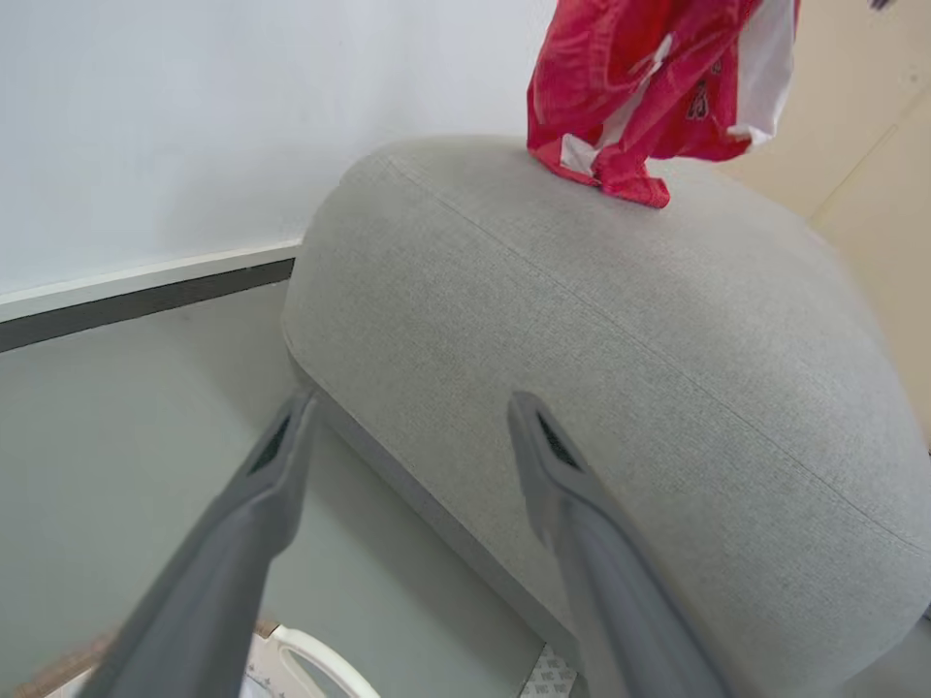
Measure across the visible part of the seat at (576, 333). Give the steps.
True span ≈ 50.9 cm
Edge pixels: (388, 147), (893, 647)
Span in pixels = √((893 - 388)² + (647 - 147)²) = 711 px
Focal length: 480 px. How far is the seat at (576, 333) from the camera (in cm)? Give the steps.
Distance from the camera = focal length · true span / span in pixels = 480 · 50.9 / 711 = 34.4 cm
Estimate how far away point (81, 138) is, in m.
0.424
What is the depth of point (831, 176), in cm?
121.3
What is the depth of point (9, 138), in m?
0.381
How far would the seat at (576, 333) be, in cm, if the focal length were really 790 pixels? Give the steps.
Distance from the camera = focal length · true span / span in pixels = 790 · 50.9 / 711 = 56.6 cm
